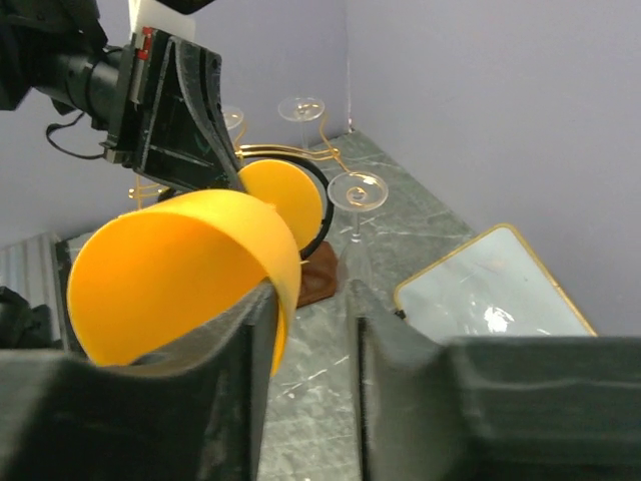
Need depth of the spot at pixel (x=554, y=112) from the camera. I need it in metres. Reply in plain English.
Along the camera's viewing axis, the spot at pixel (x=554, y=112) is 0.520 metres out.
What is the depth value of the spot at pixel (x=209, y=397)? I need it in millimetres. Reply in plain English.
The distance between the lens and the spot at pixel (x=209, y=397) is 62 millimetres.
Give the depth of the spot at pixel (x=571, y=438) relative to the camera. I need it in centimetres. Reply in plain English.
In camera coordinates, the spot at pixel (x=571, y=438) has a depth of 3.0 centimetres.
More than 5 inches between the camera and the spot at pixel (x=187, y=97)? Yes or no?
Yes.
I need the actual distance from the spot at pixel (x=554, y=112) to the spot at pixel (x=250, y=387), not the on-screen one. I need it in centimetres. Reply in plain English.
The spot at pixel (x=250, y=387) lies at a distance from the spot at pixel (x=554, y=112) of about 56.7 centimetres.
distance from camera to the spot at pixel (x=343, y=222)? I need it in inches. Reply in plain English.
The spot at pixel (x=343, y=222) is at a depth of 31.2 inches.
